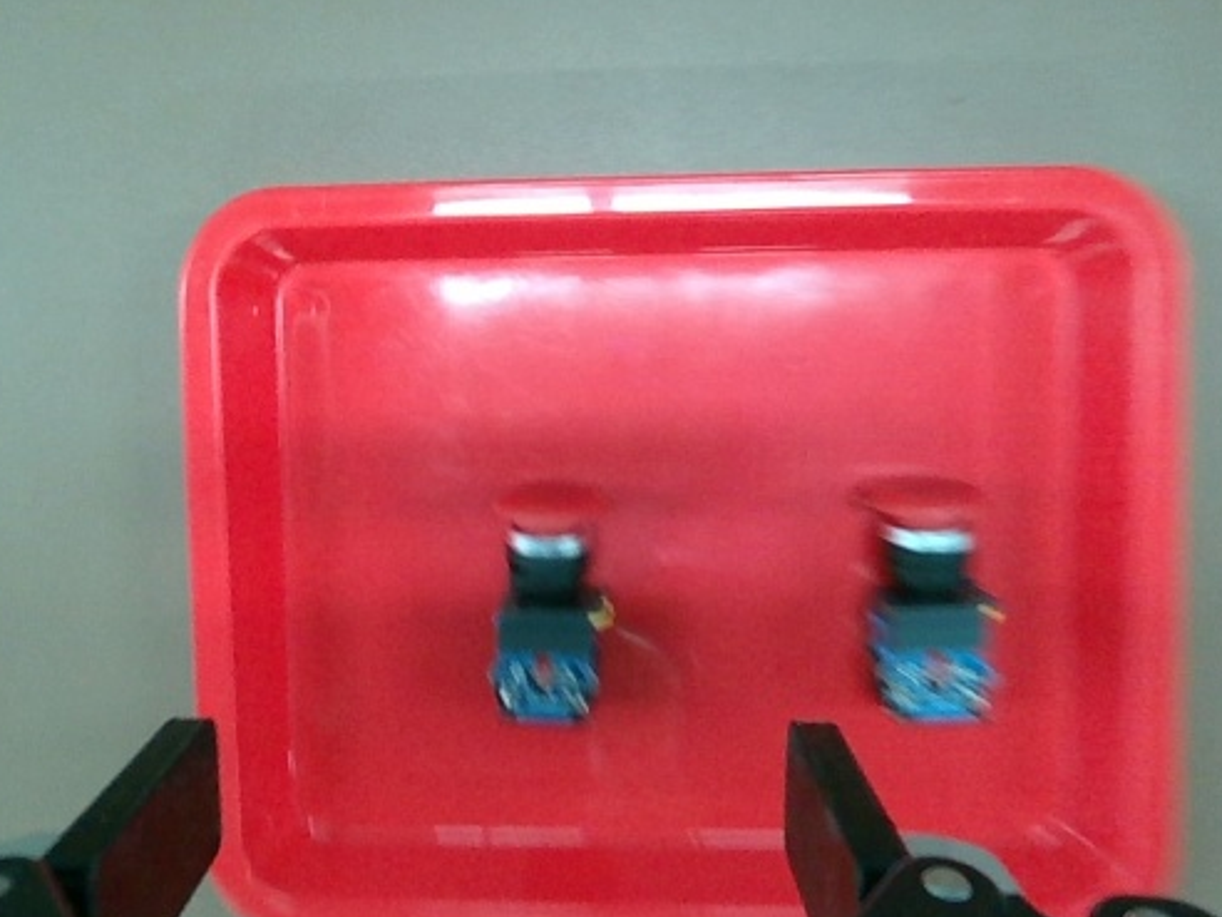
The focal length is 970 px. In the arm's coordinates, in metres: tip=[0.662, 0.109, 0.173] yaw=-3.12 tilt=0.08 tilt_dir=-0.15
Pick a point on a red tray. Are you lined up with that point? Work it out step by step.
Red tray: pixel (721, 354)
Where the gripper would land: (572, 531)
Gap right in the image ≈ 0.051 m
Gap up in the image ≈ 0.057 m
Image right, in the arm's axes = (cos(yaw), sin(yaw)) = (cos(-3.12), sin(-3.12)) = (-1.000, -0.022)
Image up, in the arm's axes = (-sin(yaw), cos(yaw)) = (0.022, -1.000)
Move = gap right * image right + gap up * image up = 0.051 * (-1.000, -0.022) + 0.057 * (0.022, -1.000) = (-0.050, -0.058) m
New position = tip + move = (0.662, 0.109) + (-0.050, -0.058) = (0.612, 0.051) m
Length of the move = sqrt((-0.050)^2 + (-0.058)^2) = 0.077 m
Lined up (within 0.02 m)? 0.077 >= 0.02, so no
